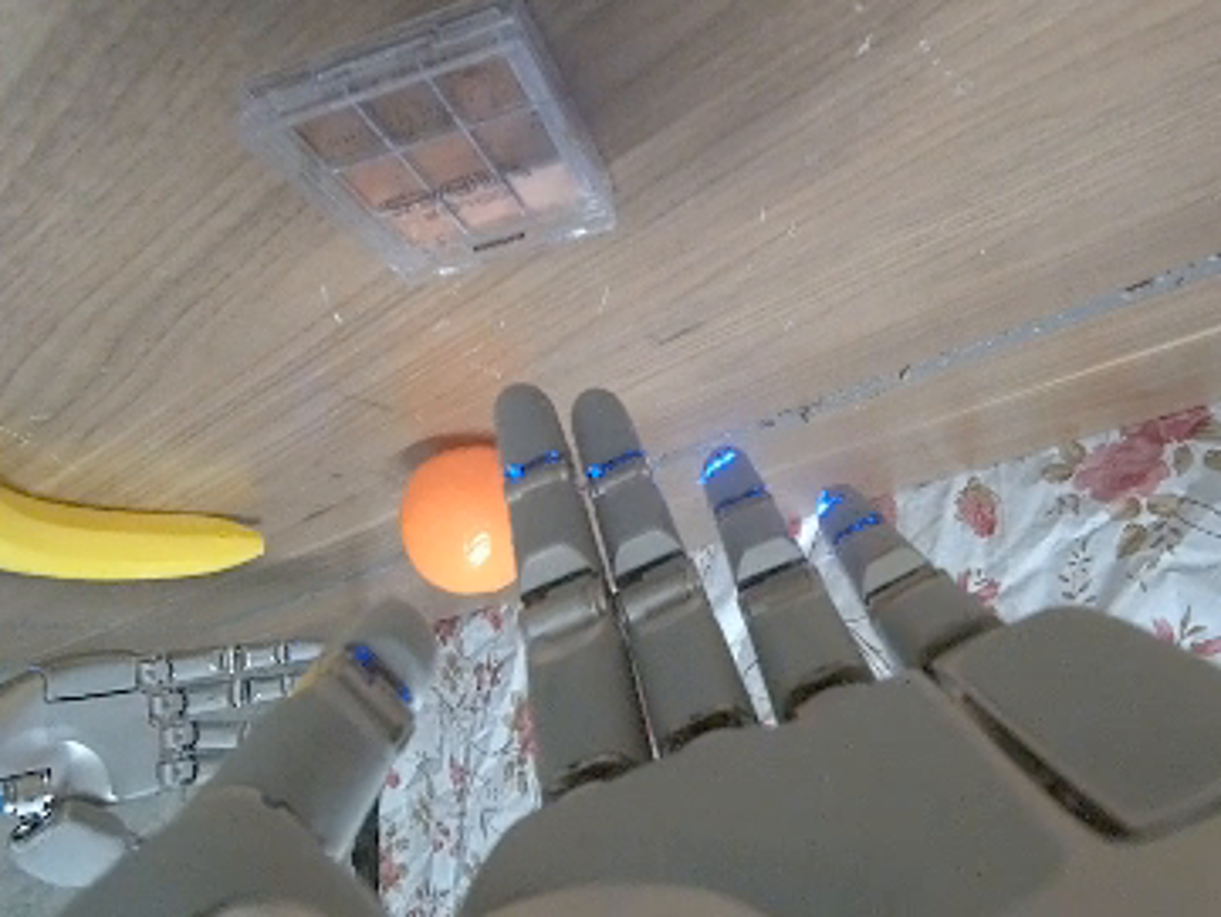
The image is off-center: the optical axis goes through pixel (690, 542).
[request] With the camera at the origin and axes x right, y down, z forward, what are the coordinates of the banana in metres?
[reply] [-0.318, -0.009, 0.397]
[request] Using the camera axes x right, y down, z forward, what are the x, y, z coordinates of the palette in metres?
[reply] [-0.065, -0.090, 0.196]
